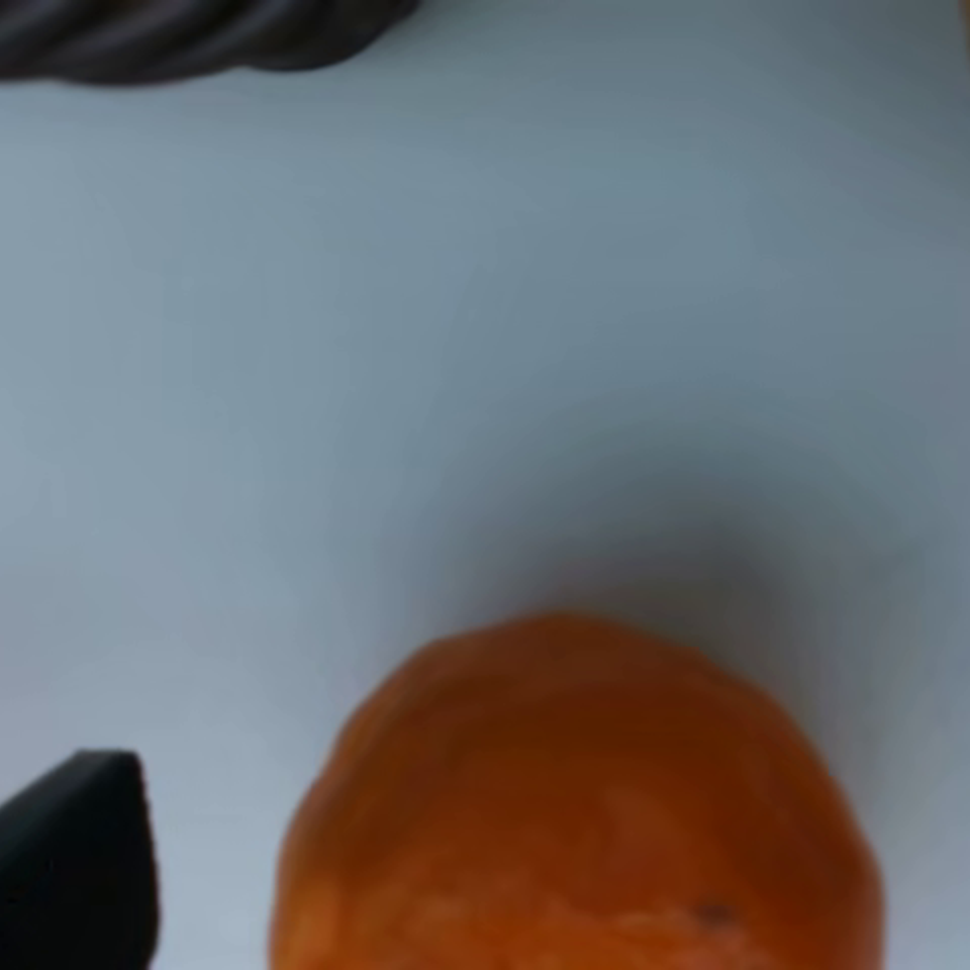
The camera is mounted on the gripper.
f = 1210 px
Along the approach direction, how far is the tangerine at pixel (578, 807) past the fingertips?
7mm
